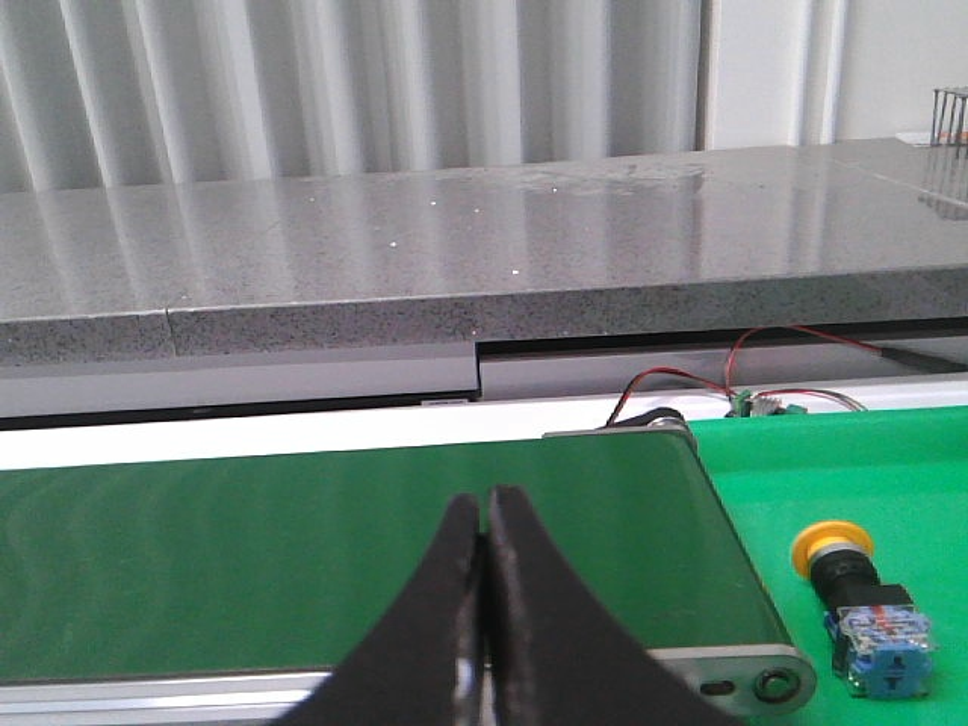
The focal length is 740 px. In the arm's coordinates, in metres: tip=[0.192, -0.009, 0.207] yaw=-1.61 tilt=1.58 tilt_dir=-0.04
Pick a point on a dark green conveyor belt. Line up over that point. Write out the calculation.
Dark green conveyor belt: pixel (304, 561)
Spot straight below the gripper: below the picture
Offset right in the picture ≈ -0.089 m
Offset up in the picture ≈ 0.170 m
Picture right, in the arm's axes = (cos(yaw), sin(yaw)) = (cos(-1.61), sin(-1.61)) = (-0.039, -0.999)
Picture up, in the arm's axes = (-sin(yaw), cos(yaw)) = (0.999, -0.039)
Move = offset right × picture right + offset up × picture up = -0.089 × (-0.039, -0.999) + 0.170 × (0.999, -0.039) = (0.173, 0.082) m
Target = tip + move = (0.192, -0.009) + (0.173, 0.082) = (0.365, 0.073) m
Length of the move = √(0.173² + 0.082²) = 0.191 m
Lined up already (within 0.02 m)? 0.191 ≥ 0.02, so no
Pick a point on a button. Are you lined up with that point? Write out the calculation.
Button: pixel (858, 607)
Spot straight below the gripper: below the picture
Offset right in the picture ≈ 0.148 m
Offset up in the picture ≈ 0.170 m
Picture right, in the arm's axes = (cos(yaw), sin(yaw)) = (cos(-1.61), sin(-1.61)) = (-0.039, -0.999)
Picture up, in the arm's axes = (-sin(yaw), cos(yaw)) = (0.999, -0.039)
Move = offset right × picture right + offset up × picture up = 0.148 × (-0.039, -0.999) + 0.170 × (0.999, -0.039) = (0.164, -0.154) m
Target = tip + move = (0.192, -0.009) + (0.164, -0.154) = (0.356, -0.163) m
Length of the move = √(0.164² + (-0.154)²) = 0.225 m
Lined up (within 0.02 m)? 0.225 ≥ 0.02, so no
